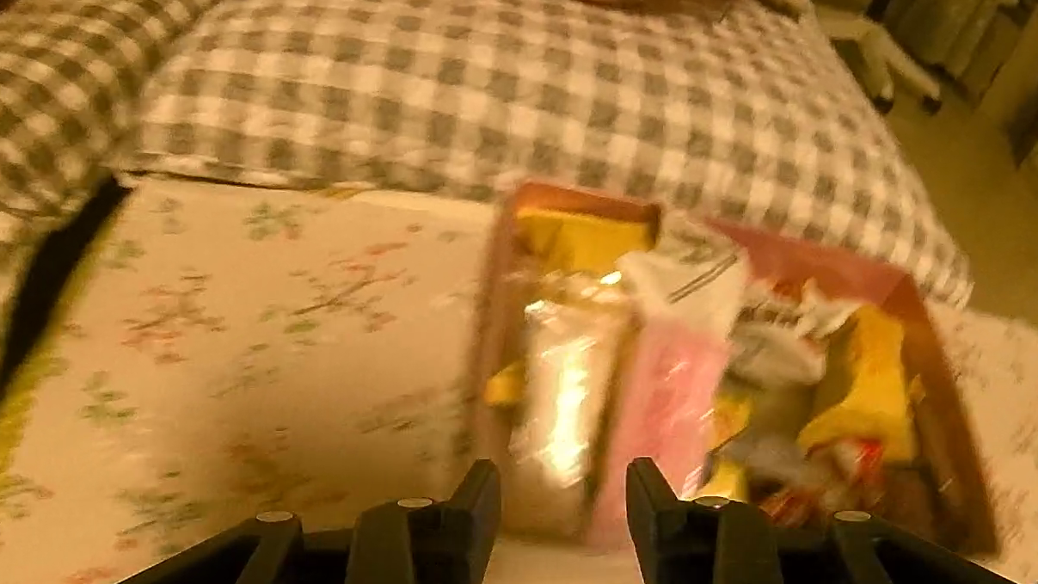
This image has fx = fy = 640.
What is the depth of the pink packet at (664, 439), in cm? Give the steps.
Physical size ~ 3.8 cm
Endpoints: (611, 428), (709, 448)
Apparent size = sqrt((709 - 611)**2 + (448 - 428)**2) = 100 px
Distance from the camera = focal length * physical size / apparent size = 640 * 3.8 / 100 = 24.3 cm
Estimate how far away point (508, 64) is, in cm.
35.1
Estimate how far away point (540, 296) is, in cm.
27.4
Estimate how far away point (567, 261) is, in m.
0.297
